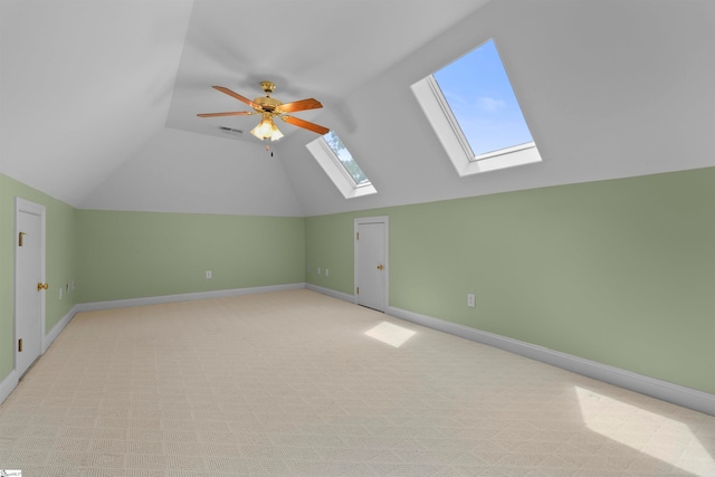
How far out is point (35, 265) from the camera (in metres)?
3.23

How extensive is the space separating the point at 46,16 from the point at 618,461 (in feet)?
12.0

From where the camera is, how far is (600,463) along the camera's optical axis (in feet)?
5.86

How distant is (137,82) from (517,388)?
413cm

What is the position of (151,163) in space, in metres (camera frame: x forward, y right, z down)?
(5.26, -3.32, -1.21)

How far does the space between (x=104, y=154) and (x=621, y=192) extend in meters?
5.46

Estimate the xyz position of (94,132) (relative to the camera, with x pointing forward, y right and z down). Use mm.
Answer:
(3119, -2515, -1014)

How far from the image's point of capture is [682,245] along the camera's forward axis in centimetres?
238

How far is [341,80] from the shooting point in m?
3.51

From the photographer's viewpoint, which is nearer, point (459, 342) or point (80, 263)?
point (459, 342)

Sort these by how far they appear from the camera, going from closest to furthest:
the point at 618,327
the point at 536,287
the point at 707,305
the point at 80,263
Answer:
the point at 707,305, the point at 618,327, the point at 536,287, the point at 80,263

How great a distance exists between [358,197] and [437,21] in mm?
3256

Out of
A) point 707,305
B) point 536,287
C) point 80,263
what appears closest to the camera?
point 707,305

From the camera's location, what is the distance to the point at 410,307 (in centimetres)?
480

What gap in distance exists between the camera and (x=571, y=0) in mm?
2055

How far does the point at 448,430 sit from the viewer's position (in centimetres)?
208

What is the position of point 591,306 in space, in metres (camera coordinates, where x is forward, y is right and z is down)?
(2.89, 2.07, 0.60)

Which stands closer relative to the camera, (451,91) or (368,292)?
(451,91)

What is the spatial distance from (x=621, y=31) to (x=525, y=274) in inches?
84.5

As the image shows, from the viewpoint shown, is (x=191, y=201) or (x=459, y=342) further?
(x=191, y=201)

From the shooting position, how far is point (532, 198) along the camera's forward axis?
131 inches

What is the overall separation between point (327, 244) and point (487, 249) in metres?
3.72

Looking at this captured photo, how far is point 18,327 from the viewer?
9.09 ft
